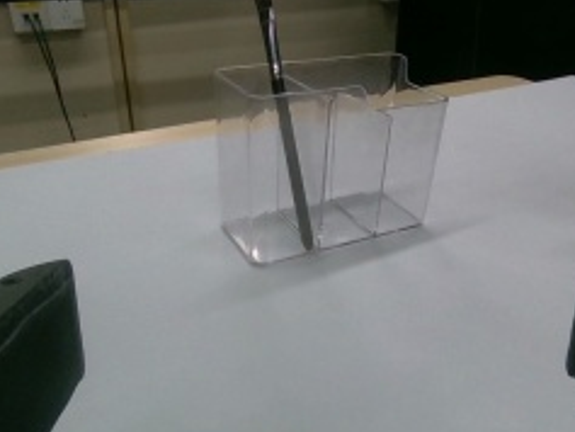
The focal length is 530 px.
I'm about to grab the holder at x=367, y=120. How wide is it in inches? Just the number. 5.2
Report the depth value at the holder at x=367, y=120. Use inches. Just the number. 11.3
